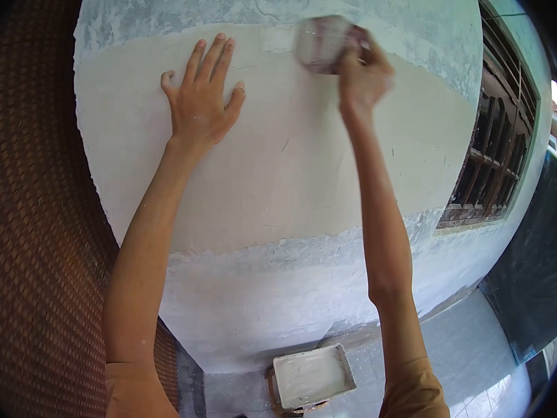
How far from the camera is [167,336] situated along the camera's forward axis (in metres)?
1.126

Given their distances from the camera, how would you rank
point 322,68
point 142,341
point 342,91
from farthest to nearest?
point 322,68, point 342,91, point 142,341

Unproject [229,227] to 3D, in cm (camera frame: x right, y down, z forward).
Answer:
(-9.7, 3.8, 42.1)

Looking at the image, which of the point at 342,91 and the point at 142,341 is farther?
the point at 342,91

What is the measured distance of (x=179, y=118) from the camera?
238 millimetres

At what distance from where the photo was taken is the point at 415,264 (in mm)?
684

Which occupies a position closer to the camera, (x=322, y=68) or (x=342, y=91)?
(x=342, y=91)

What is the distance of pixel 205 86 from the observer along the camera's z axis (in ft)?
0.768

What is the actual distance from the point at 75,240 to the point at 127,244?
44.7 cm

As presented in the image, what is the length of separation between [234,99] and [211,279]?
423 millimetres

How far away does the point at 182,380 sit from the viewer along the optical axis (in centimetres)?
101.2

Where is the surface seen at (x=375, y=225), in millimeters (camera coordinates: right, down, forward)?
(124, 21, 251)

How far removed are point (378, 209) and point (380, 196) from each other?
0.68 inches

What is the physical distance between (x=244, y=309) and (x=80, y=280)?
522 millimetres

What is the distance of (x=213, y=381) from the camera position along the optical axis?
1.020 meters

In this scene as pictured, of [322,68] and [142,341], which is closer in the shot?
[142,341]

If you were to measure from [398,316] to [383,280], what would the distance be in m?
0.053

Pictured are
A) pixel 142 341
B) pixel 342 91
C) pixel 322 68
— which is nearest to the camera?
pixel 142 341

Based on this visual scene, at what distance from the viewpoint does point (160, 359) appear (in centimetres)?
93.9

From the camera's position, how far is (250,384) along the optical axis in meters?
1.050

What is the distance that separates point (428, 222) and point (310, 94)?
536 millimetres

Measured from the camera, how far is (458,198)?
60.0 centimetres

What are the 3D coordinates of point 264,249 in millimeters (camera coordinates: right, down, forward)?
(-32, 91, 474)
